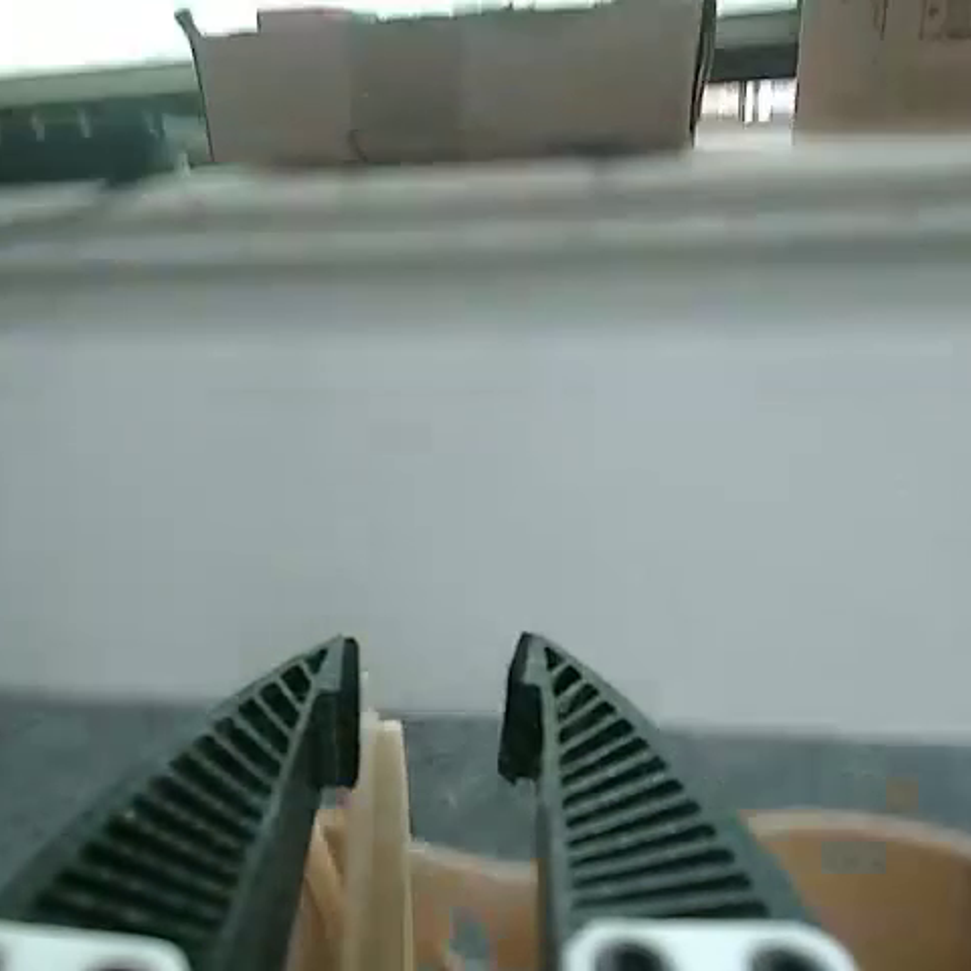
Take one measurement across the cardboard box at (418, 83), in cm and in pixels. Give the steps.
Actual size ≈ 18.1 cm
Edges: (203, 90), (704, 76)
Size in pixels = √((704 − 203)² + (90 − 76)²) = 501 px
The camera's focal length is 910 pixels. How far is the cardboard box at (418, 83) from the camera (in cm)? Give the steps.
Depth = focal length × actual size ÷ size in pixels = 910 × 18.1 ÷ 501 = 32.9 cm
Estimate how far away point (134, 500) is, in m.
0.45
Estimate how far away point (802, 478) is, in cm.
38.2
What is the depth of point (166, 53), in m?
0.75
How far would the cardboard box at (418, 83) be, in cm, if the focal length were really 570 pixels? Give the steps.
Depth = focal length × actual size ÷ size in pixels = 570 × 18.1 ÷ 501 = 20.6 cm
